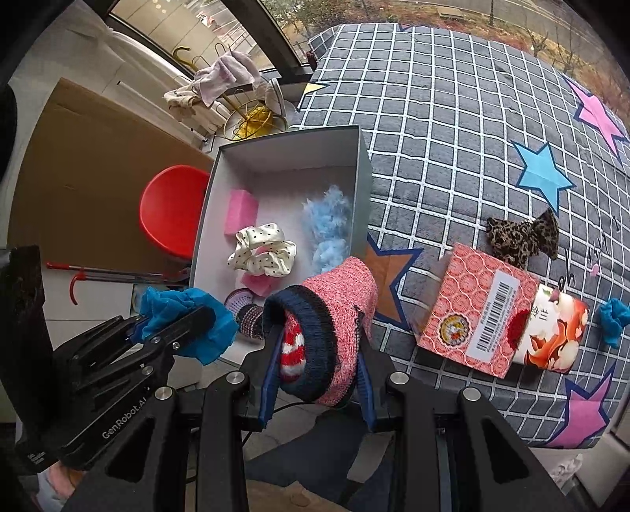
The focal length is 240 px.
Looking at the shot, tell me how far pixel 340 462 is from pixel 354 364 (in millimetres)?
380

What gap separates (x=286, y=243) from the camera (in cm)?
30.5

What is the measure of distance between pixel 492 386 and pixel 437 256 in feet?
0.647

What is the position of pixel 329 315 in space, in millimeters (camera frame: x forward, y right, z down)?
(99, 5, 19)

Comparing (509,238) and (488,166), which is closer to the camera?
(509,238)

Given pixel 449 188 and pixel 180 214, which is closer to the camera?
pixel 449 188

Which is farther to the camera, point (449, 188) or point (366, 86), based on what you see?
point (366, 86)

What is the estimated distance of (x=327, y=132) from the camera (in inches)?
9.86

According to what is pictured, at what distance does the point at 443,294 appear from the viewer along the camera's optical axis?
0.146 meters

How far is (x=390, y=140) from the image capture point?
12.31 inches

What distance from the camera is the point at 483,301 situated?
0.135 metres

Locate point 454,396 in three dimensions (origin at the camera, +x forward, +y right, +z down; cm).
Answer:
(6.7, 4.8, 4.5)

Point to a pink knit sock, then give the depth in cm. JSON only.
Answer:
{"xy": [335, 315], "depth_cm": 10.1}

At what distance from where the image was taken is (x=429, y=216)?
0.288 metres

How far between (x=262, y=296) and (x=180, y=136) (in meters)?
1.248

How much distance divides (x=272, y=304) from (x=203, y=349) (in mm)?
86

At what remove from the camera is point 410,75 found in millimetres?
305

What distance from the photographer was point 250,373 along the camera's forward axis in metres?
0.081
